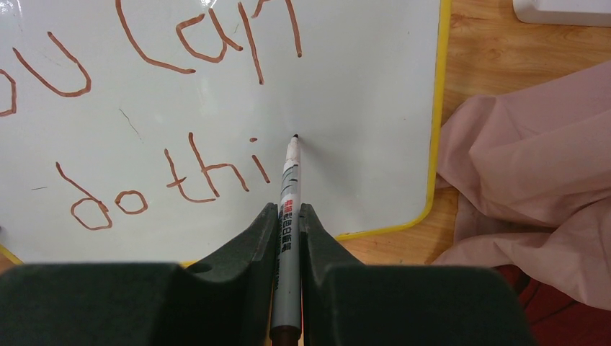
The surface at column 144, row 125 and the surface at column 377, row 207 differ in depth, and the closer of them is the surface at column 144, row 125.
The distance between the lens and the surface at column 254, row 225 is 114 millimetres.
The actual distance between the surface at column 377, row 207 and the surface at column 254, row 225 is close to 144 millimetres.
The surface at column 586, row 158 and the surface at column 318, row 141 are 133 millimetres apart.
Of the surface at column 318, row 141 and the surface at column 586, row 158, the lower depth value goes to the surface at column 586, row 158.
